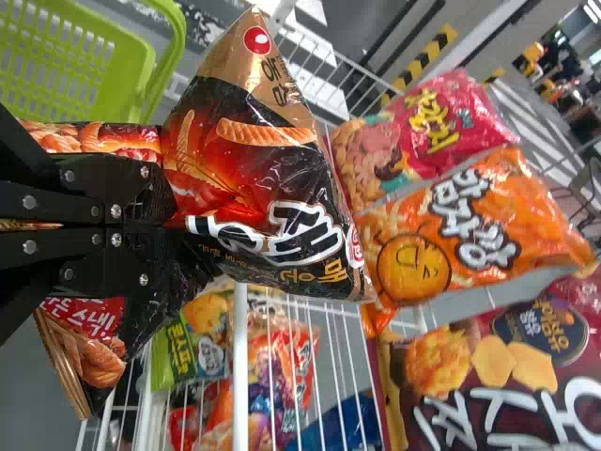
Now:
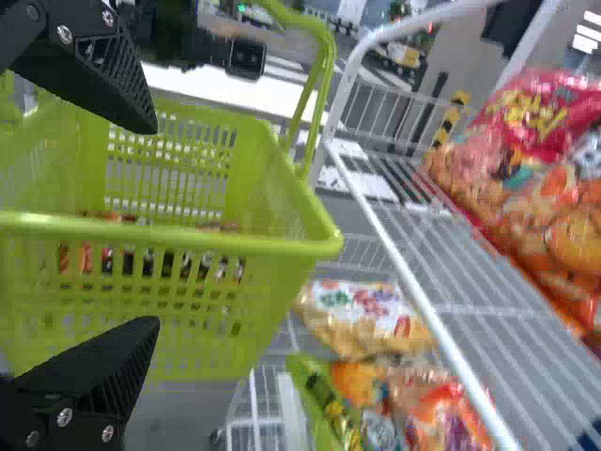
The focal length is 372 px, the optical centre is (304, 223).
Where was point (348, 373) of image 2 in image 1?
[199, 303]
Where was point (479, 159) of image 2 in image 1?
[373, 150]
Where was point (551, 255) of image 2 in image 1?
[377, 269]
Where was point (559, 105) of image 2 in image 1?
[456, 126]
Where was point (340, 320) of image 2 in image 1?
hidden
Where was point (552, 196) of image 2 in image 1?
[405, 215]
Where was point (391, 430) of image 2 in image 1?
[220, 356]
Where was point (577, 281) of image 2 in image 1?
[383, 297]
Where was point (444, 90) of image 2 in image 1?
[435, 19]
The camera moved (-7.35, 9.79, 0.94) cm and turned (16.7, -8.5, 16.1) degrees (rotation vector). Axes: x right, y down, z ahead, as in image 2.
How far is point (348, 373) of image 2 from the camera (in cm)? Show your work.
Same point in image 1: (199, 303)
Lens distortion: small
Corrected for the turn = (199, 303) rotated by (-16.7, 8.5, -16.1) degrees = (292, 444)
Parallax in y = 444 - 373 = 71 px
Pixels from centre = 444 - 223 = 221 px
Depth = (focal length · move down - pixels from centre · move ahead) / parallax = (372 · 9.79 - 221 · 0.94) / 71 = (3641.88 - 207.74) / 71 = 3434.14 / 71 = 48.4 cm
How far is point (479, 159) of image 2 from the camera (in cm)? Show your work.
Same point in image 1: (373, 150)
Lens distortion: small
Corrected for the turn = (373, 150) rotated by (-16.7, 8.5, -16.1) degrees = (421, 233)
Parallax in y = 233 - 159 = 74 px
Pixels from centre = 233 - 223 = 10 px
Depth = (focal length · move down - pixels from centre · move ahead) / parallax = (372 · 9.79 - 10 · 0.94) / 74 = (3641.88 - 9.4) / 74 = 3632.48 / 74 = 49.1 cm
